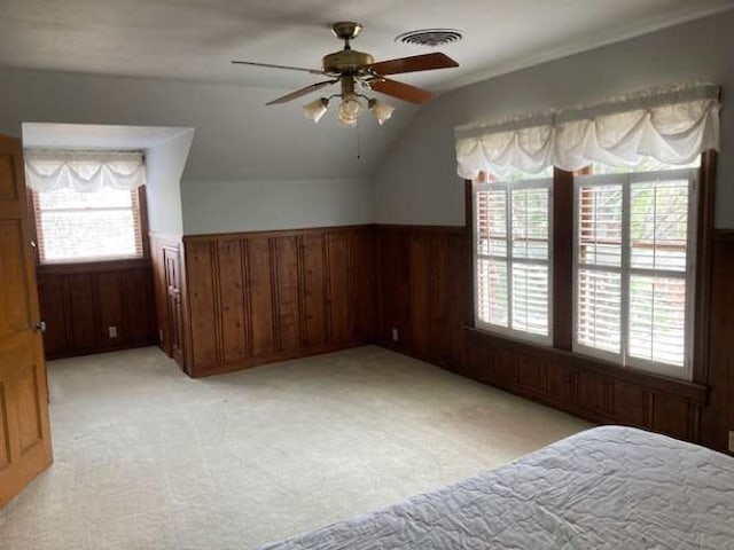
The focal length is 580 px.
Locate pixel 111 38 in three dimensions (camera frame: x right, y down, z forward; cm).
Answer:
(-138, -128, 313)

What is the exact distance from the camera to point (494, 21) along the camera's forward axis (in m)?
3.15

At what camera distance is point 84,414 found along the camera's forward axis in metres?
4.52

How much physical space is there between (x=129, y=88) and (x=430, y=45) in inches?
86.6

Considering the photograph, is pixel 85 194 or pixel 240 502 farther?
pixel 85 194

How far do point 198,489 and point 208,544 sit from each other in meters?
0.58

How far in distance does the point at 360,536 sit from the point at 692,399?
2547mm

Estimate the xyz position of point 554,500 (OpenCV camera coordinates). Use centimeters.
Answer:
(61, 74, 189)

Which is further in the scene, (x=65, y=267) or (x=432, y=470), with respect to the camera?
(x=65, y=267)

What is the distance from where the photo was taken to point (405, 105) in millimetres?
5227

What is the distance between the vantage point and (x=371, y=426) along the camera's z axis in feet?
13.6

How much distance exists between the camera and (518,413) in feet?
14.1

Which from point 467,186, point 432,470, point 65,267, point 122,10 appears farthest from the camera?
point 65,267

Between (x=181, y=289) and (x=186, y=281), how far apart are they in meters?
0.17

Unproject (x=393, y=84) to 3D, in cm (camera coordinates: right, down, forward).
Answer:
(14, -99, 300)

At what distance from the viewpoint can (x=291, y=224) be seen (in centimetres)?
587

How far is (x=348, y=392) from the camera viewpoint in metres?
4.91

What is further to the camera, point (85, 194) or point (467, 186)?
point (85, 194)

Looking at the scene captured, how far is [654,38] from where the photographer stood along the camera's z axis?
3426mm

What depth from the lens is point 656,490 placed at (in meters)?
1.92

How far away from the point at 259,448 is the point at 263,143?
2.71 meters

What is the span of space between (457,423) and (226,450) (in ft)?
5.29

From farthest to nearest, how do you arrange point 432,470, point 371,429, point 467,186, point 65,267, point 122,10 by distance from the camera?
point 65,267
point 467,186
point 371,429
point 432,470
point 122,10
